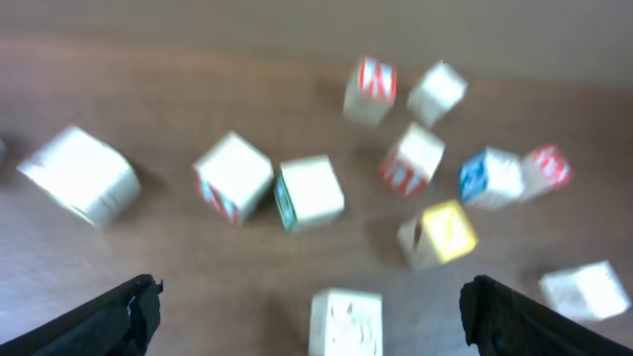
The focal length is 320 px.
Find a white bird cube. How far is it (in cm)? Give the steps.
Location: (233, 167)
Edges: (209, 203), (258, 151)
Size in the image = sqrt((258 - 209)**2 + (203 - 151)**2) = 71 px
Physical size ~ 4.1 cm
Depth = focal length * physical size / size in the image = 320 * 4.1 / 71 = 18.5 cm
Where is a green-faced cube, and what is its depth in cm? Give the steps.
Location: (309, 193)
Edges: (276, 199), (338, 185)
Size in the image = sqrt((338 - 276)**2 + (199 - 185)**2) = 64 px
Physical size ~ 3.8 cm
Depth = focal length * physical size / size in the image = 320 * 3.8 / 64 = 19.0 cm
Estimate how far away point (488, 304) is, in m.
0.087
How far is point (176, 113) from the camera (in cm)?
21.4
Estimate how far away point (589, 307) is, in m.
0.208
